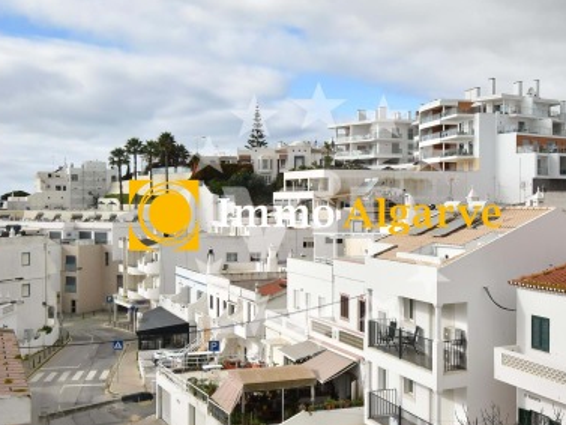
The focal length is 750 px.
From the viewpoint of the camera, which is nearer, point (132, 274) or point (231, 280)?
point (231, 280)

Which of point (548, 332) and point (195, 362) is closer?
point (548, 332)

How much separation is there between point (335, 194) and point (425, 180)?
8967 millimetres

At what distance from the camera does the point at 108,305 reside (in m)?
70.9

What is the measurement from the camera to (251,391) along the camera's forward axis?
26.2 m

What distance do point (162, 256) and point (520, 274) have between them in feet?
131

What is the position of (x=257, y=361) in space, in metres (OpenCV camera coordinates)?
(-1.19, 6.99, 35.53)

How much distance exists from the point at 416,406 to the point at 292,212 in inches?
1467

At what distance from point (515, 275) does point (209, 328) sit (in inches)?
873

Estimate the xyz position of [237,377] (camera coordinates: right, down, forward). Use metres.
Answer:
(-1.59, 5.87, 26.90)

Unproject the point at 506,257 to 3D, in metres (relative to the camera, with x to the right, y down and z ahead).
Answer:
(6.17, 1.24, 20.56)

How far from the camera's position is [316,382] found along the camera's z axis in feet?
88.0

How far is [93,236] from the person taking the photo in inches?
2882

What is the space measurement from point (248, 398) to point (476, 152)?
4908 cm

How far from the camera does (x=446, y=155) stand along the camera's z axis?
239 feet

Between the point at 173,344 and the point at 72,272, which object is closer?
the point at 173,344

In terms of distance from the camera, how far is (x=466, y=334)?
65.8 ft

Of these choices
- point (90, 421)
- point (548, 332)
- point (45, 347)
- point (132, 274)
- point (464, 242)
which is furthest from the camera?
point (132, 274)

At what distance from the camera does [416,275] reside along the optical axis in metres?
20.7

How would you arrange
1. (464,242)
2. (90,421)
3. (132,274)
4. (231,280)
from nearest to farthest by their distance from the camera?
(464,242) < (90,421) < (231,280) < (132,274)

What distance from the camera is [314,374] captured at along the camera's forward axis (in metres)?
27.1

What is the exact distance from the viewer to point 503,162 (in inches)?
2749

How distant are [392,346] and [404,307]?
124 centimetres
